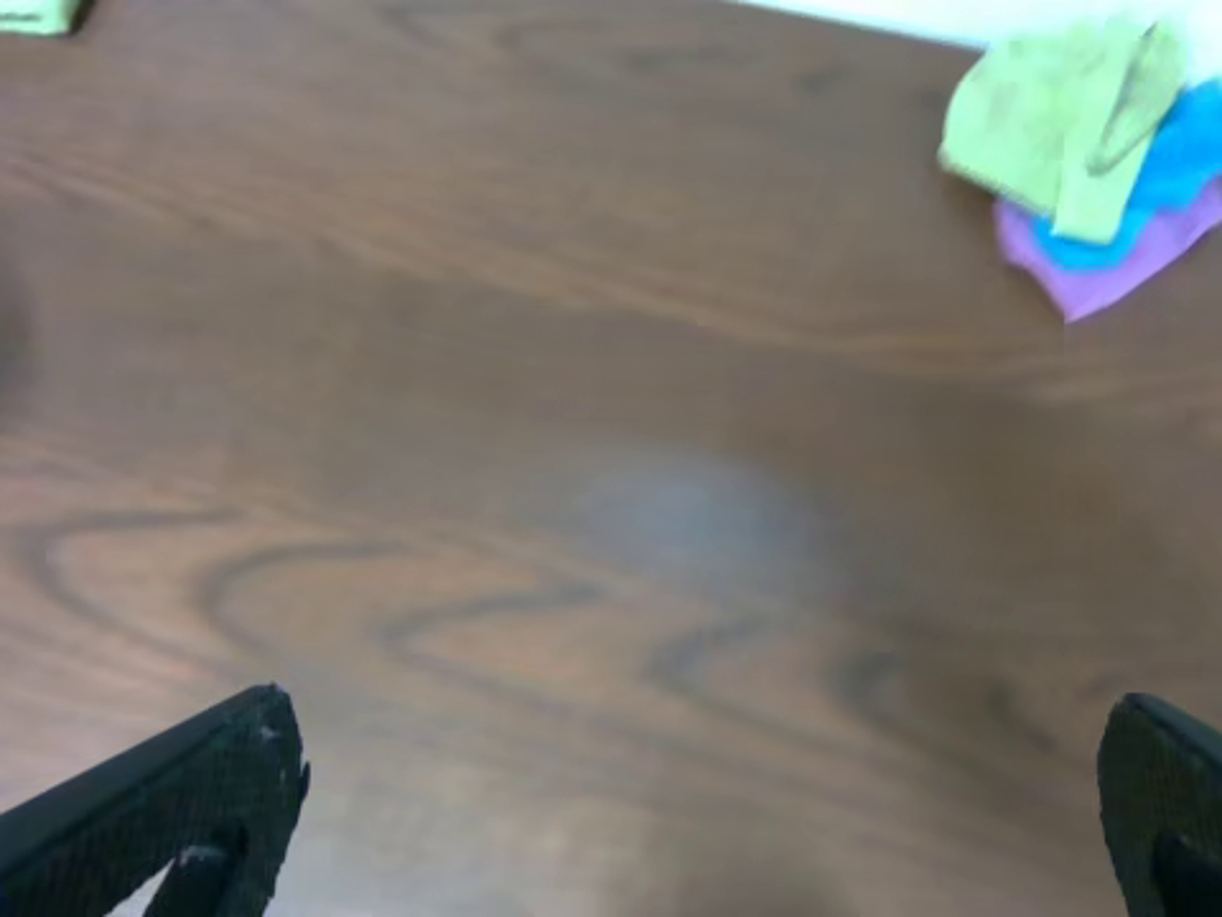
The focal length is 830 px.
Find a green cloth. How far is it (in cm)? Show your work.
Location: (1062, 100)
Endpoints: (974, 68), (1146, 145)
Span in the image = sqrt((1146 - 974)^2 + (145 - 68)^2) = 188 px
True span ≈ 13.2 cm
Depth = focal length * true span / span in the image = 830 * 13.2 / 188 = 58.3 cm
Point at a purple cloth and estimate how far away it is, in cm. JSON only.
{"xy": [1085, 291], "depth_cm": 55.0}
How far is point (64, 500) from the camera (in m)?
0.43
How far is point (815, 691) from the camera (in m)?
0.42
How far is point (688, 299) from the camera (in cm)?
53.1
